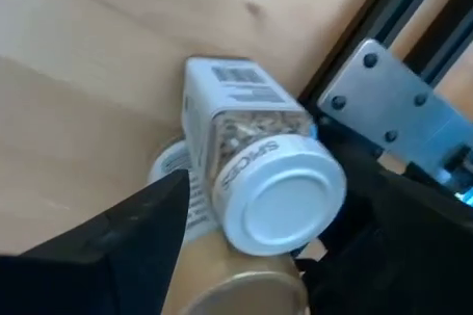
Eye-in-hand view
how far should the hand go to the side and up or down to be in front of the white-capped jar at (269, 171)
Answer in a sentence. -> Move 0.6 cm to the left and 0.3 cm up to align with the white-capped jar at (269, 171).
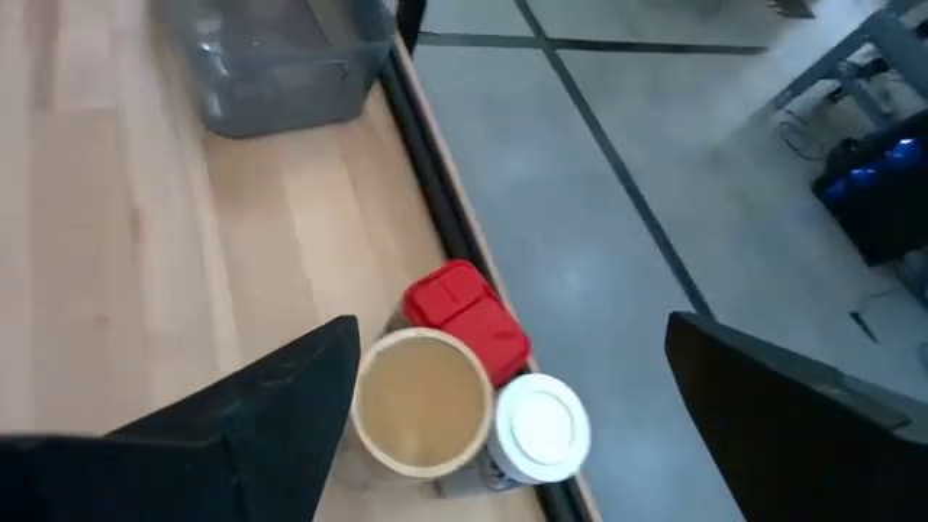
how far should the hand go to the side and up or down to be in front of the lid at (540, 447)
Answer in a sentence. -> Move 2.1 cm to the right and 8.6 cm down to align with the lid at (540, 447).
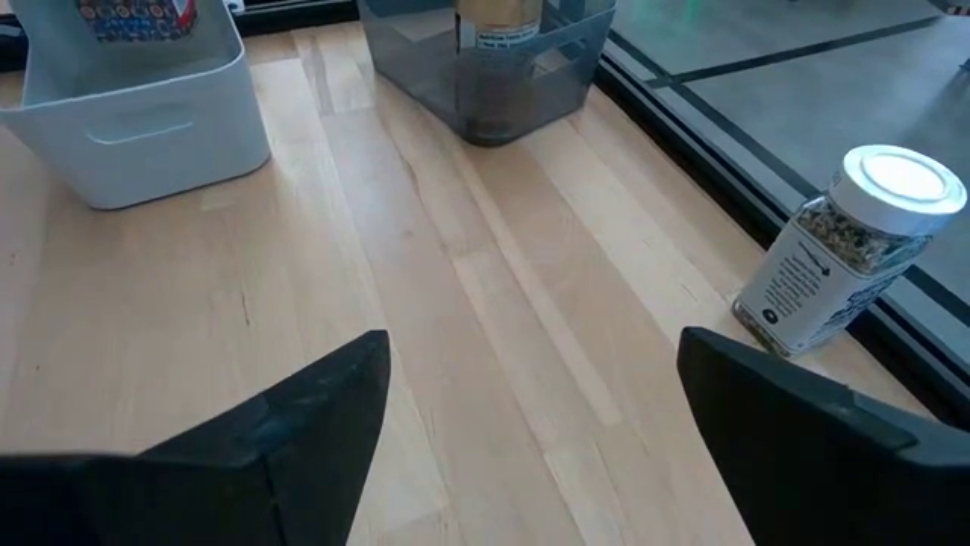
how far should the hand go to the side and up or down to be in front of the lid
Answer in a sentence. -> Move 15.6 cm to the right and 1.8 cm up to align with the lid.
